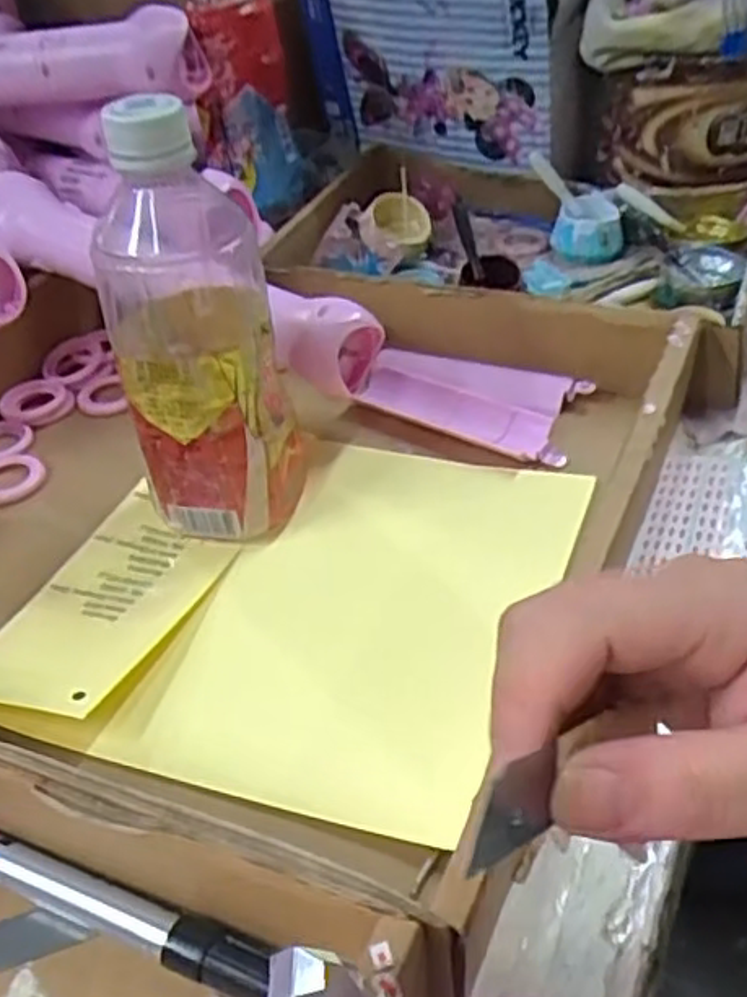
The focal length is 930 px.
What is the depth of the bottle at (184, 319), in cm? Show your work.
Edge pixels: (138, 95), (241, 541)
True size: about 19.4 cm
Size in the image = sqrt((241 - 138)^2 + (541 - 95)^2) = 458 px
Depth = focal length * true size / size in the image = 930 * 19.4 / 458 = 39.4 cm
